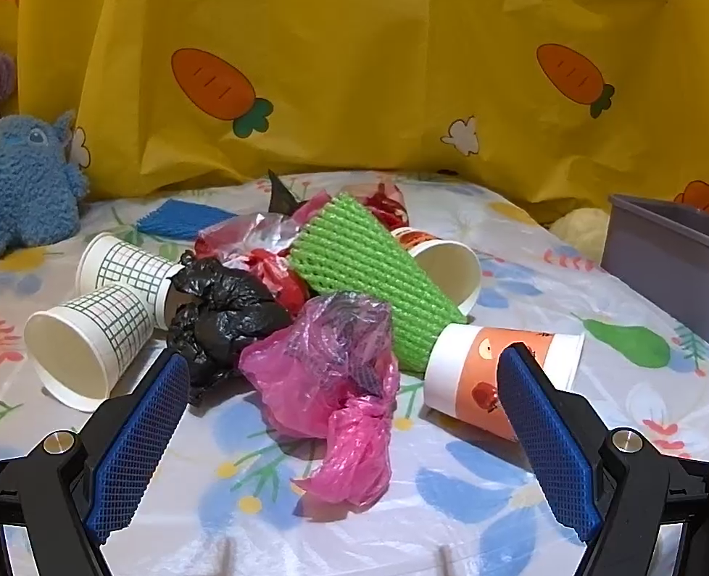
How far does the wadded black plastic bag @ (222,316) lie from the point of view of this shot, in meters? 0.256 m from the camera.
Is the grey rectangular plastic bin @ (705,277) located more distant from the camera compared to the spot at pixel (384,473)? yes
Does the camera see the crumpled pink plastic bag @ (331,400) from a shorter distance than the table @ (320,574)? no
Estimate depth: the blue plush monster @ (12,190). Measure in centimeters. I'd say 38.4 cm.
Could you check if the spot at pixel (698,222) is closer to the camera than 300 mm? no
